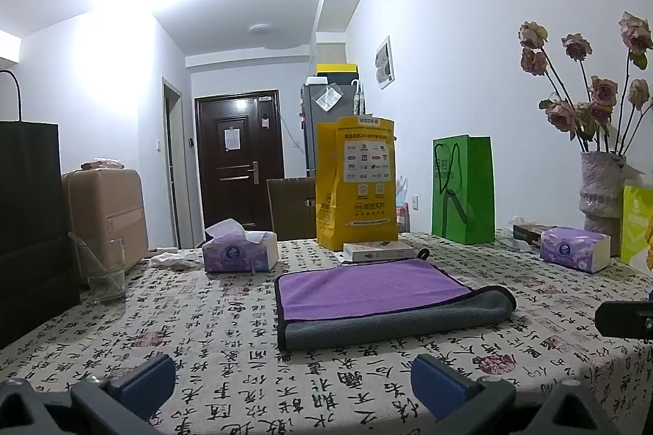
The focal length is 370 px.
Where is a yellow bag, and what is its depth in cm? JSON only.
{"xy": [355, 185], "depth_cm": 78.9}
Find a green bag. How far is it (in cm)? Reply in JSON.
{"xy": [462, 214], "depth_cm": 81.8}
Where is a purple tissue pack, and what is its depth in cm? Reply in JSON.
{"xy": [583, 250], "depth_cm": 52.4}
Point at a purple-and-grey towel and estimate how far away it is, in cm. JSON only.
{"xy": [376, 302], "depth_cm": 49.2}
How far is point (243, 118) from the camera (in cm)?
472.3
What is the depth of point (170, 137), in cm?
392.3
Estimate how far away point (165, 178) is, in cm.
344.7
